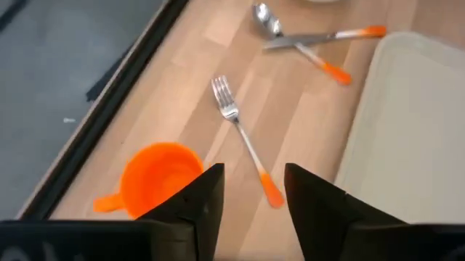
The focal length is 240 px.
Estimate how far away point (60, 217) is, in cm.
30.9
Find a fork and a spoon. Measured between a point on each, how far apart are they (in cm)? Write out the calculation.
Fork: at (227, 104), depth ≈ 36.7 cm
Spoon: at (265, 19), depth ≈ 39.3 cm
Gap in the image plane ≈ 16.1 cm
Depth gap = 39.3 − 36.7 = 2.6 cm
Straight-line distance = √(gap in the image plane² + depth gap²) = √(16.1² + 2.6²) = 16.3 cm
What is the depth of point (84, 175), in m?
0.33
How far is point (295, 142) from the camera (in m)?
0.36
